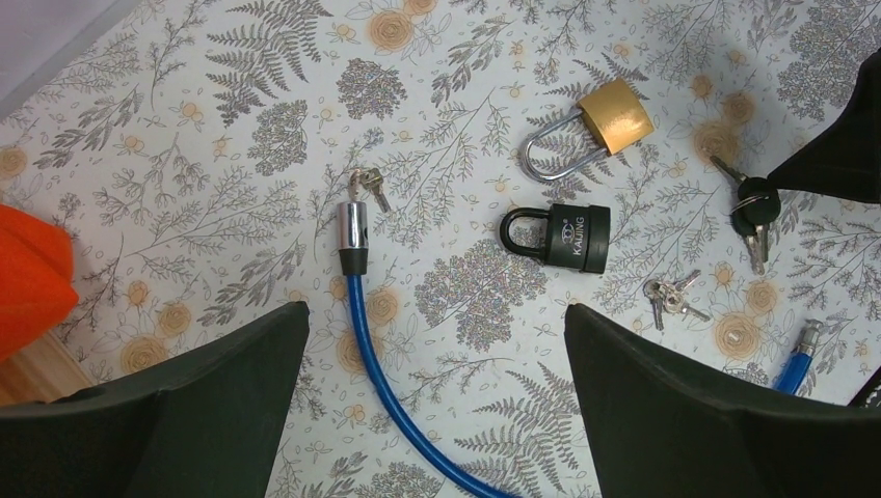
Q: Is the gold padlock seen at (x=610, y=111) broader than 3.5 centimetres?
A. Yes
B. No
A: A
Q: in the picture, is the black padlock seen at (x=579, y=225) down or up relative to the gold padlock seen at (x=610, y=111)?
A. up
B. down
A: B
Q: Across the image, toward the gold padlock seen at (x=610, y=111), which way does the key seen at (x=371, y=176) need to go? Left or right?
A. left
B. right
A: B
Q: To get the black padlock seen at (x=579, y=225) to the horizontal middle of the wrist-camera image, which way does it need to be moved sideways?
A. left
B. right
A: A
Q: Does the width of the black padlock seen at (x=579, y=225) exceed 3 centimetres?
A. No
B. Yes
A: B
